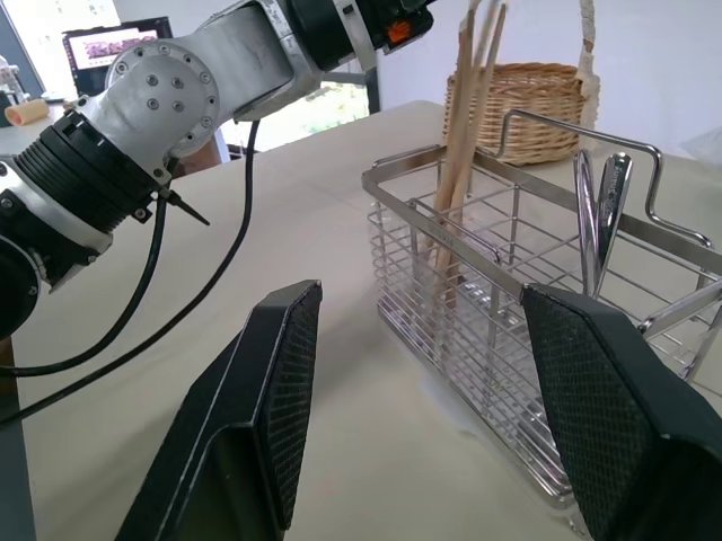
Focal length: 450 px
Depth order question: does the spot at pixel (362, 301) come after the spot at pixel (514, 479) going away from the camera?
yes
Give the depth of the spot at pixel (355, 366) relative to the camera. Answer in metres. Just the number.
0.35
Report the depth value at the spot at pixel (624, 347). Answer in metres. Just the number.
0.07
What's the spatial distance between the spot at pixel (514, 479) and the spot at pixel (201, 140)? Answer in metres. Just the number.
0.27
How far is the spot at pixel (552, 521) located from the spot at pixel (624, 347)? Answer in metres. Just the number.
0.23
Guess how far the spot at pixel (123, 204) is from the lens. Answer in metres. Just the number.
0.24
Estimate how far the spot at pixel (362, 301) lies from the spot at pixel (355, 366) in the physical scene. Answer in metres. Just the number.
0.08
